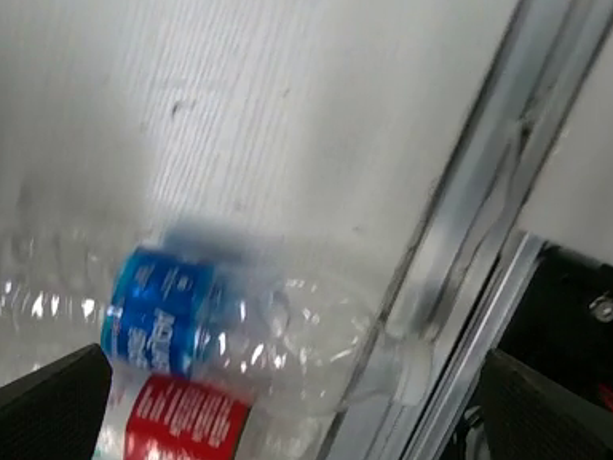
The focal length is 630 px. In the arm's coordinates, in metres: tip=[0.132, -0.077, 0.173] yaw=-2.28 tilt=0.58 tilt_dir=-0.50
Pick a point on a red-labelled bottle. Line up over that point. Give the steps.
Red-labelled bottle: at (182, 446)
Where the gripper would land: (351, 213)
Offset right in the image ≈ -0.071 m
Offset up in the image ≈ -0.100 m
Image right, in the arm's axes = (cos(yaw), sin(yaw)) = (cos(-2.28), sin(-2.28)) = (-0.651, -0.759)
Image up, in the arm's axes = (-sin(yaw), cos(yaw)) = (0.759, -0.651)
Move = offset right × image right + offset up × image up = -0.071 × (-0.651, -0.759) + (-0.100) × (0.759, -0.651) = (-0.030, 0.119) m
Target = tip + move = (0.132, -0.077) + (-0.030, 0.119) = (0.102, 0.042) m
Length of the move = √((-0.030)² + 0.119²) = 0.123 m
Already lined up (within 0.02 m)? 0.123 ≥ 0.02, so no
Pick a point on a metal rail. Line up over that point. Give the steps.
Metal rail: at (478, 248)
Where the gripper would land: (351, 213)
Offset right in the image ≈ 0.063 m
Offset up in the image ≈ -0.017 m
Image right, in the arm's axes = (cos(yaw), sin(yaw)) = (cos(-2.28), sin(-2.28)) = (-0.651, -0.759)
Image up, in the arm's axes = (-sin(yaw), cos(yaw)) = (0.759, -0.651)
Move = offset right × image right + offset up × image up = 0.063 × (-0.651, -0.759) + (-0.017) × (0.759, -0.651) = (-0.054, -0.037) m
Target = tip + move = (0.132, -0.077) + (-0.054, -0.037) = (0.078, -0.114) m
Length of the move = √((-0.054)² + (-0.037)²) = 0.065 m
Already lined up (within 0.02 m)? 0.065 ≥ 0.02, so no
